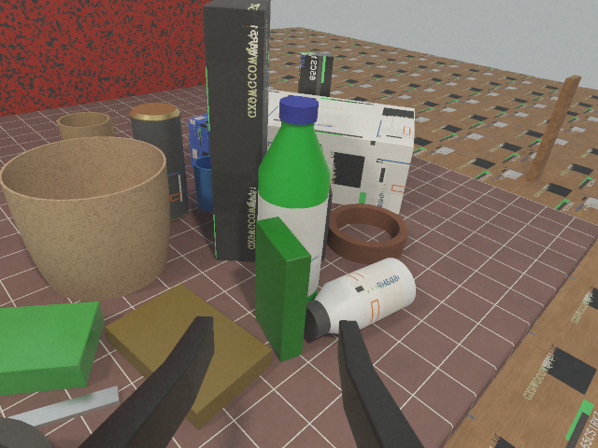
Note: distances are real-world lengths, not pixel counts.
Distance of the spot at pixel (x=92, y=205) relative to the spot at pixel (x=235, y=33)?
Approximately 17.9 cm.
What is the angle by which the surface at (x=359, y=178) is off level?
Approximately 90 deg.
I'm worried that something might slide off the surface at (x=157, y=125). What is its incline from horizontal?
Approximately 89 deg.
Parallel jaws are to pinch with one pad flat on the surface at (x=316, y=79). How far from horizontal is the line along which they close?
Approximately 0 deg.
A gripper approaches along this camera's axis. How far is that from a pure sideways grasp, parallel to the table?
Approximately 32 deg.
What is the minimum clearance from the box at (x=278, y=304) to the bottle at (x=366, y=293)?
Approximately 0.8 cm.
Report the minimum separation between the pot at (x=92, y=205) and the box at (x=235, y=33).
Approximately 4.2 cm.
